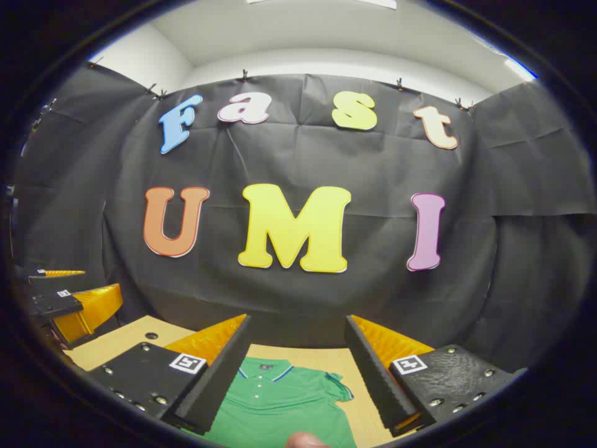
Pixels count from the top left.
Question: which one is more distant the surface at [406, 139] or the surface at [150, 251]
Answer: the surface at [406, 139]

Question: closer one? the surface at [346, 120] / the surface at [413, 221]
Answer: the surface at [413, 221]

Question: distance from camera to the surface at [362, 158] in cm? A rough figure will do.
Answer: 67 cm

Question: Quick one: the surface at [203, 96] nearer the lens than the surface at [398, 326]? (Y/N)
Answer: N

